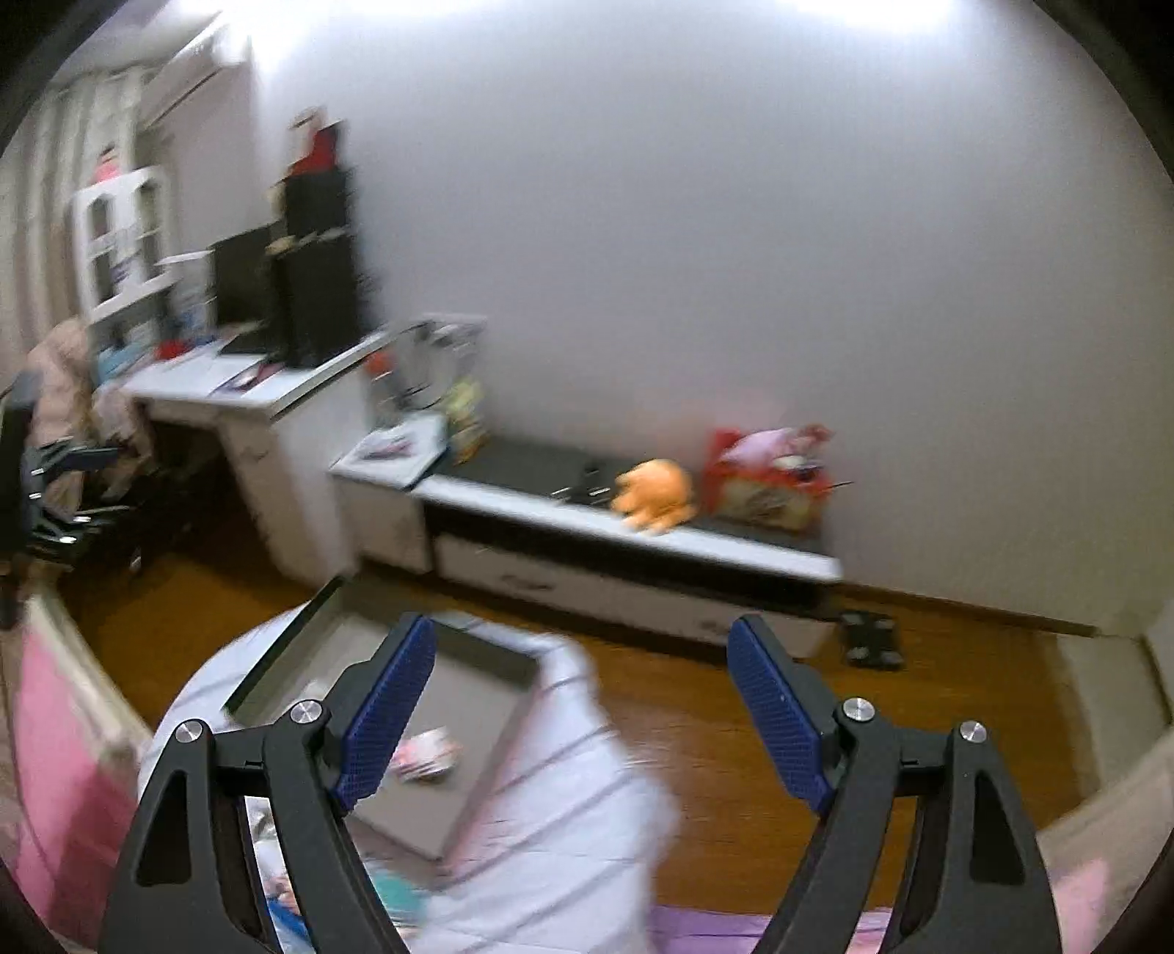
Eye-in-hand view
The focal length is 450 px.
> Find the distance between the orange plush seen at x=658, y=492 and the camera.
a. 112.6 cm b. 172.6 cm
a
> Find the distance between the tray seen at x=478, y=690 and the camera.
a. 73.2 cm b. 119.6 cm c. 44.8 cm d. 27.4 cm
c
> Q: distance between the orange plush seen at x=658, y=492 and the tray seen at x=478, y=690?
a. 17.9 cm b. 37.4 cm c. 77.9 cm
c
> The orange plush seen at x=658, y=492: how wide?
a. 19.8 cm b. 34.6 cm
a
